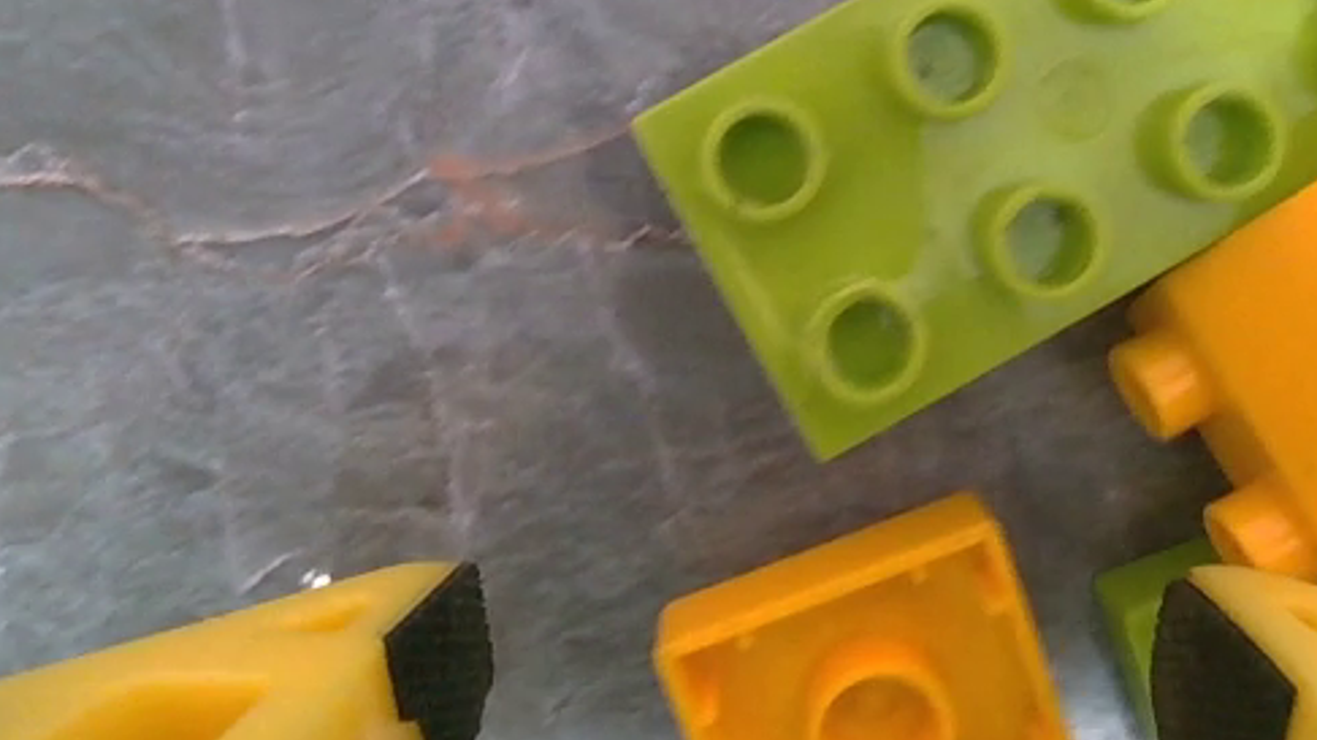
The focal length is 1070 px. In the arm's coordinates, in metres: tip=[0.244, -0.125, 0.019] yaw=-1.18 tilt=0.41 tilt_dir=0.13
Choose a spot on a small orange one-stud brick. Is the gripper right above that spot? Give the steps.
Small orange one-stud brick: pixel (876, 722)
Where the gripper would land: (821, 616)
Offset right in the image ~ 0.005 m
Offset up in the image ~ -0.011 m
Image right, in the arm's axes = (cos(yaw), sin(yaw)) = (cos(-1.18), sin(-1.18)) = (0.381, -0.925)
Image up, in the arm's axes = (-sin(yaw), cos(yaw)) = (0.925, 0.381)
Move = offset right * image right + offset up * image up = 0.005 * (0.381, -0.925) + (-0.011) * (0.925, 0.381) = (-0.008, -0.009) m
Target = tip + move = (0.244, -0.125) + (-0.008, -0.009) = (0.236, -0.134) m
Length of the move = sqrt((-0.008)**2 + (-0.009)**2) = 0.012 m
Lined up (within 0.02 m)? 0.012 < 0.02, so yes
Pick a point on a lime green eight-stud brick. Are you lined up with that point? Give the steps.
Lime green eight-stud brick: pixel (1066, 98)
Where the gripper would land: (821, 616)
Offset right in the image ~ 0.020 m
Offset up in the image ~ 0.045 m
Image right, in the arm's axes = (cos(yaw), sin(yaw)) = (cos(-1.18), sin(-1.18)) = (0.381, -0.925)
Image up, in the arm's axes = (-sin(yaw), cos(yaw)) = (0.925, 0.381)
Move = offset right * image right + offset up * image up = 0.020 * (0.381, -0.925) + 0.045 * (0.925, 0.381) = (0.049, -0.001) m
Target = tip + move = (0.244, -0.125) + (0.049, -0.001) = (0.293, -0.126) m
Length of the move = sqrt(0.049**2 + (-0.001)**2) = 0.049 m
Lined up (within 0.02 m)? 0.049 >= 0.02, so no
